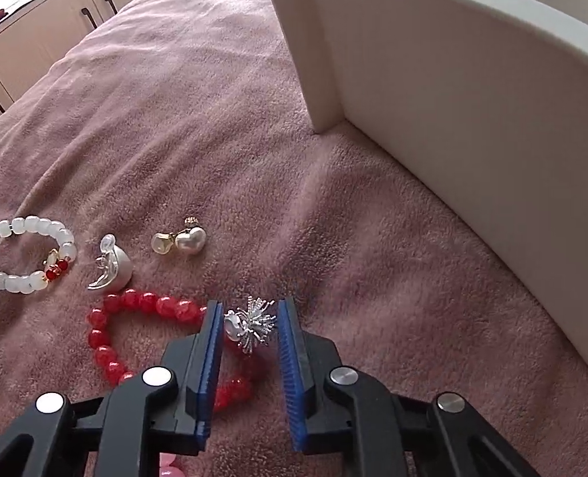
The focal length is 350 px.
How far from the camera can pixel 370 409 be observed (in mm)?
71

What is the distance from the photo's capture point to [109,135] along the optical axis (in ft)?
0.66

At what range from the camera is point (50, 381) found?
12.5 centimetres

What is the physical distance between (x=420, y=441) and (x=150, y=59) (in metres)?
0.30

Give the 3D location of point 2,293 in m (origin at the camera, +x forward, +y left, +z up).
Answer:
(0.152, 0.169, -0.036)

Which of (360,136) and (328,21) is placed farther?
(360,136)

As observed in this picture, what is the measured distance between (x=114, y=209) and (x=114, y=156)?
1.71 inches

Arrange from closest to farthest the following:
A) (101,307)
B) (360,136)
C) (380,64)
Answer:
(380,64) → (101,307) → (360,136)

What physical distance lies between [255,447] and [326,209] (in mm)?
98

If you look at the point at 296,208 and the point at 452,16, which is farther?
the point at 296,208

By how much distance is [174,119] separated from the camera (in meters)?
0.20

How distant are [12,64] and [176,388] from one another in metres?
0.91

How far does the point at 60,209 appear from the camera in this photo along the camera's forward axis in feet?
0.58

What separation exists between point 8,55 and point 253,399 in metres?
0.91

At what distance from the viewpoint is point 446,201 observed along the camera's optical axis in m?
0.14

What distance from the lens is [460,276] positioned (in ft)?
0.40

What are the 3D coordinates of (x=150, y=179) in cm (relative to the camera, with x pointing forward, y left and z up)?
(17.4, 7.6, 3.1)

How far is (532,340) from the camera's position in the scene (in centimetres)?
10.4

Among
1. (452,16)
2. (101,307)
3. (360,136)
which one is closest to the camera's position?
(452,16)

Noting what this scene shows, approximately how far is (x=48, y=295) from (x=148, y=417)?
0.418ft

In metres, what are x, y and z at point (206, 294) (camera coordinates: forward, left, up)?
(0.139, 0.035, -0.023)

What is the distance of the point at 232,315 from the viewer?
129mm

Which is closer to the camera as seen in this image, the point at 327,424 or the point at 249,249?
the point at 327,424
